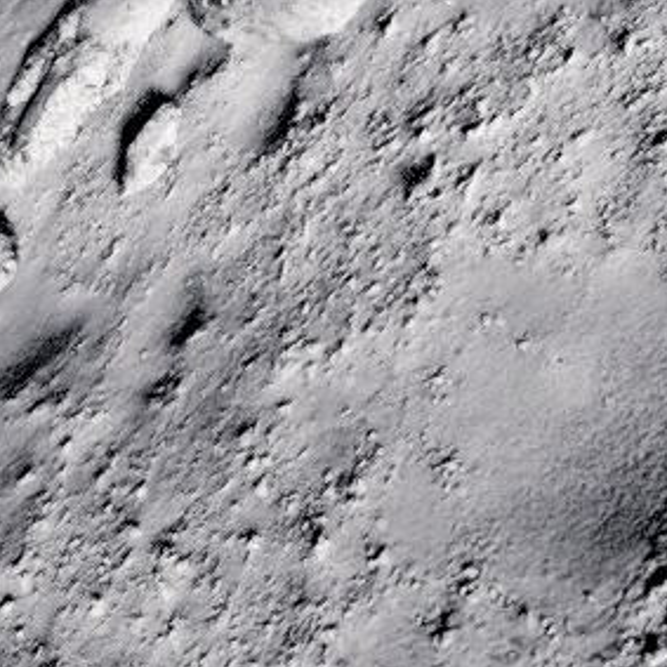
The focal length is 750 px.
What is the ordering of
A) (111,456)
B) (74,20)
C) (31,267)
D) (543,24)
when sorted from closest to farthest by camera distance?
(543,24)
(111,456)
(31,267)
(74,20)

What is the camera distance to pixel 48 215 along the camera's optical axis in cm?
567

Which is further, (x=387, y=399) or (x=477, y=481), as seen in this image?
(x=387, y=399)

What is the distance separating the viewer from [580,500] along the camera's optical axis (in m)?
3.01

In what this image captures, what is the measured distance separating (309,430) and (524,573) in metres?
1.12

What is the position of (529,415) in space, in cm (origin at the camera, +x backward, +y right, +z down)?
(-322, 75, 29)

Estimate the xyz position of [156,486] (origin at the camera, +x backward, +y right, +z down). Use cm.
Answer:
(-401, -92, 75)

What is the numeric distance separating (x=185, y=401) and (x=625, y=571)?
88.0 inches

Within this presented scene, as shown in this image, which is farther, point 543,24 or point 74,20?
point 74,20

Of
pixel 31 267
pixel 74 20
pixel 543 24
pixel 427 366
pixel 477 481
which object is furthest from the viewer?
pixel 74 20

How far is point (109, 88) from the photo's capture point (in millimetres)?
5707

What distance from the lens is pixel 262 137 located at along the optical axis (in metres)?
4.69

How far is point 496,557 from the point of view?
3071 mm

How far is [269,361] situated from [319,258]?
0.62 m

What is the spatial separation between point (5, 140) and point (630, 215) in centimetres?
523

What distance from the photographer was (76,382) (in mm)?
4684

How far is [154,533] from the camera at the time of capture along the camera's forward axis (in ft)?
12.8

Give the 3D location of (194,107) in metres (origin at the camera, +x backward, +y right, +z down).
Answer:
(-5.15, -1.00, -1.63)

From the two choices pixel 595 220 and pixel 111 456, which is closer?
pixel 595 220

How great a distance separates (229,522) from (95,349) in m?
1.63

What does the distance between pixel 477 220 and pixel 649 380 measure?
107 cm

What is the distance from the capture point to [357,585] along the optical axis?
10.8 feet

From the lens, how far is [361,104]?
434cm
